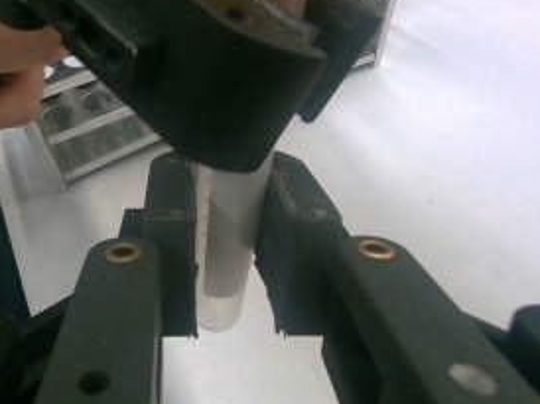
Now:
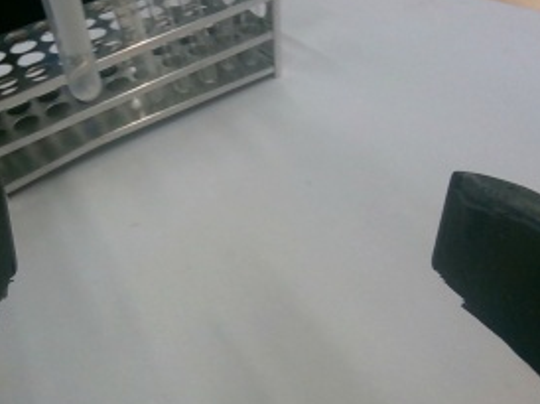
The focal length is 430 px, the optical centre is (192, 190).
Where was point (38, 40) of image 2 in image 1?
hidden
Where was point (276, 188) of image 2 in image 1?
[390, 206]
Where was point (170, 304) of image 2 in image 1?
[276, 344]
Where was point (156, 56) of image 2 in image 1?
hidden
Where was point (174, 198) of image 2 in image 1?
hidden
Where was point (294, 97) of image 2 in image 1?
[397, 94]
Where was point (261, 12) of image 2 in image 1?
out of view
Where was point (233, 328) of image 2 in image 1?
hidden
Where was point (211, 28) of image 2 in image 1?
hidden
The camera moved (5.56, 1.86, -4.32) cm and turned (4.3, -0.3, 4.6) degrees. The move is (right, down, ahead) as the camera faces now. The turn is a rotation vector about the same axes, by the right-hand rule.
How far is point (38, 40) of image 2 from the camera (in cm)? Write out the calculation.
Same point in image 1: hidden, so can't triangulate
Depth by eye ≈ 31.2 cm
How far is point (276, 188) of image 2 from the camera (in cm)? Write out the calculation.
Same point in image 1: (390, 206)
Lens distortion: small
Without the rotation = (390, 206) rotated by (-4.3, 0.3, -4.6) degrees = (396, 222)
Shift in x = 396 - 276 = 120 px
Pixels from centre = 396 - 192 = 204 px
Depth = (focal length · move right - pixels from centre · move ahead) / shift = (430 · 5.56 - 204 · (-4.32)) / 120 = (2390.8 - (-881.28)) / 120 = 3272.08 / 120 = 27.3 cm
